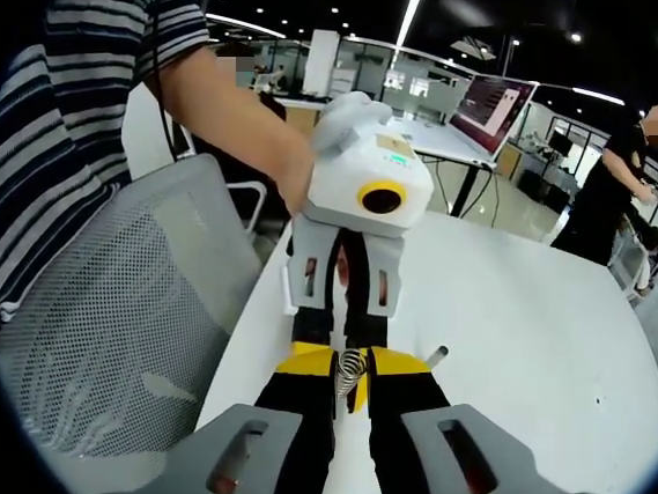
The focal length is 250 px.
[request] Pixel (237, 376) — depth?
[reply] Roughly 8.3 in from the viewpoint.
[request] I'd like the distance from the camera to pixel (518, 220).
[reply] It's 100.7 in away.
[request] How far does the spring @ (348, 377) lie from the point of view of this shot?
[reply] Maybe 4.5 in.
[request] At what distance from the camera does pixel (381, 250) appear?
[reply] Pixel (381, 250) sits about 6.8 in away.
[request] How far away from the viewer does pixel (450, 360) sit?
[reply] I'd say 9.9 in.
